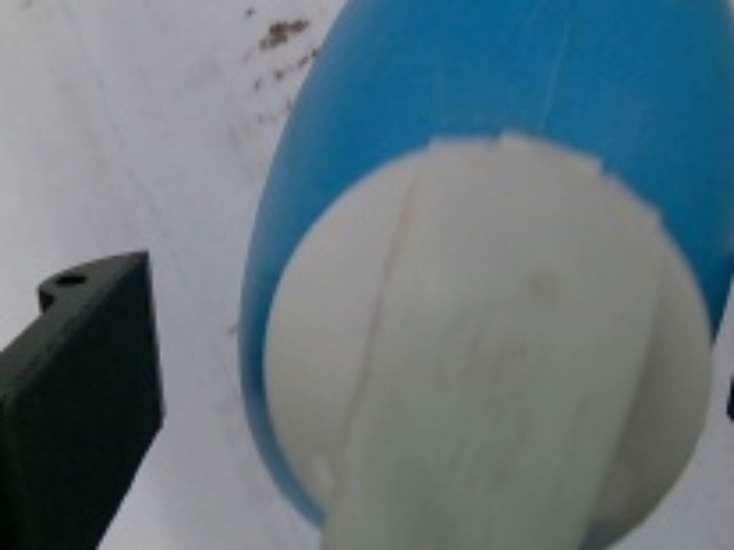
Give me the depth of point (175, 292). Give it in centimetres. A rough figure will do. 26 centimetres
Depth check: which is nearer the camera, point (72, 438) or point (203, 541)? Point (72, 438)
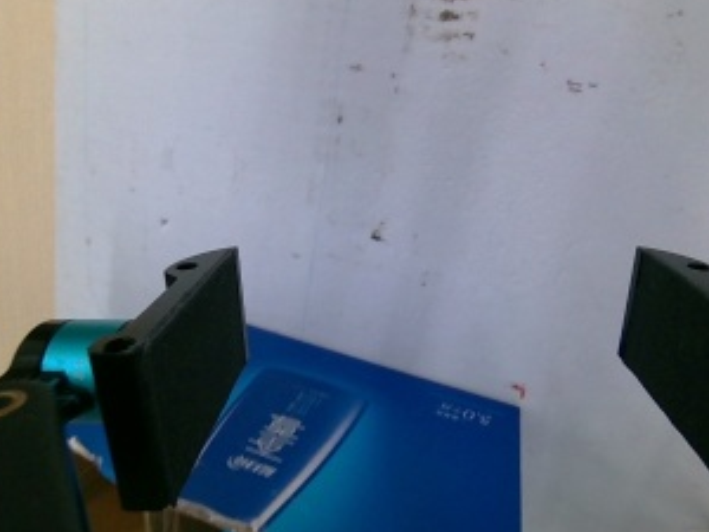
Give me the depth of point (355, 150). Give it in centimetres. A rough figure will do. 32 centimetres
Depth check: which is nearer the camera, point (644, 289) or point (367, 105)? Point (644, 289)
